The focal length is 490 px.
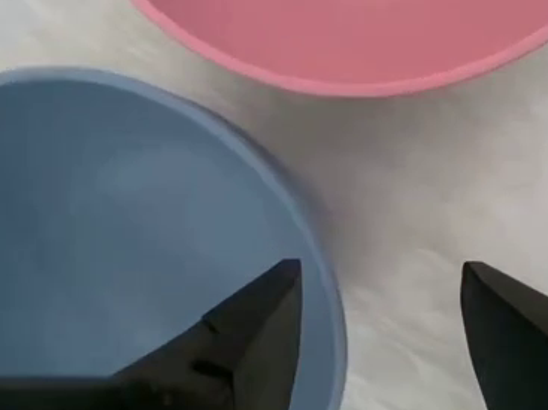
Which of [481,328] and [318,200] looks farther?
[318,200]

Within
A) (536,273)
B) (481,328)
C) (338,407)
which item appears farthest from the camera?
(536,273)

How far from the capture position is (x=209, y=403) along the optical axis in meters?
0.054

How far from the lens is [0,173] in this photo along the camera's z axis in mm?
189

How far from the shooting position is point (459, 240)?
0.198m

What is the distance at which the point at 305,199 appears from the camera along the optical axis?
0.211 m

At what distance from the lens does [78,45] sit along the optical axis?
220mm

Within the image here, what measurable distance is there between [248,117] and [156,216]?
6.3cm

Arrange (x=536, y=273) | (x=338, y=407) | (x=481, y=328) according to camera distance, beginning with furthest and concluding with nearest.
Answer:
(x=536, y=273) → (x=338, y=407) → (x=481, y=328)

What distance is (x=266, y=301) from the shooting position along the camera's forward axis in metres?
0.082

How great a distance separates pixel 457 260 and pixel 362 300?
4.7cm

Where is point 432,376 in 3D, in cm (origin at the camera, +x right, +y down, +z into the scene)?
(7.4, 8.0, 21.8)

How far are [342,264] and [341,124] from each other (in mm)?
63

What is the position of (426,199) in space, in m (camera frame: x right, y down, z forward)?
(0.064, -0.002, 0.197)

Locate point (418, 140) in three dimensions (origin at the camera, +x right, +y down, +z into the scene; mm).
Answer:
(59, -26, 192)

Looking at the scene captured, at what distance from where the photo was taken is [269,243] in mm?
217

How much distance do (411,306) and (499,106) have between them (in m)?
0.094

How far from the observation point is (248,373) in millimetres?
66

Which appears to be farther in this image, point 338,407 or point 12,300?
point 12,300

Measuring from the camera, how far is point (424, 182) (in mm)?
195

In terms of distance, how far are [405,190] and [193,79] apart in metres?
0.101

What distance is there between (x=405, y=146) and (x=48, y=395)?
176 mm
